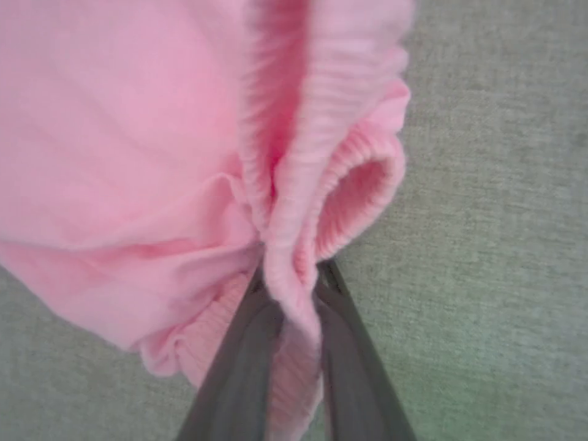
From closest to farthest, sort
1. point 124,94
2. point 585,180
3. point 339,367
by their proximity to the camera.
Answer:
point 339,367
point 585,180
point 124,94

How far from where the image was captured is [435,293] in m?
0.092

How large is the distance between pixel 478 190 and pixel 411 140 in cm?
2.4

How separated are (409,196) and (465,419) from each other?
0.226ft

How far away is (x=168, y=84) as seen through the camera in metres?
0.111

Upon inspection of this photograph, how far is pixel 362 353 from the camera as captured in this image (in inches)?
2.52

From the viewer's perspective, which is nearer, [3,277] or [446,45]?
[446,45]

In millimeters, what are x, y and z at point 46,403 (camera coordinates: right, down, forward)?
(-98, 73, 115)

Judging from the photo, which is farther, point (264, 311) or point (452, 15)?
point (452, 15)

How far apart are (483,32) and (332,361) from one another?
105 mm

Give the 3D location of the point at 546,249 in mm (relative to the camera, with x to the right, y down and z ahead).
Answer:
(73, 8, 88)

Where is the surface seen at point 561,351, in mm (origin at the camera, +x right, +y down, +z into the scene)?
(77, 38, 87)

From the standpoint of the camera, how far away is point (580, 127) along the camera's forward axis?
87mm

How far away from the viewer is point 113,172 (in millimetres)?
109

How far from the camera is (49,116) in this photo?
112 millimetres

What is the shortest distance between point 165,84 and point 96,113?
28mm

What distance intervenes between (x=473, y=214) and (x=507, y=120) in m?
0.030

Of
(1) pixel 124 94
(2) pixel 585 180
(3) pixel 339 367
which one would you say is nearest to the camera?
(3) pixel 339 367

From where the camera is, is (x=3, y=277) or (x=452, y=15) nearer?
(x=452, y=15)

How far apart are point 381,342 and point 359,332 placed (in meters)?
0.031

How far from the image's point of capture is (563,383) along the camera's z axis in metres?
0.087

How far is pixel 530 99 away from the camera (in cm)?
8.9

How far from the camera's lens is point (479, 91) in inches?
3.60
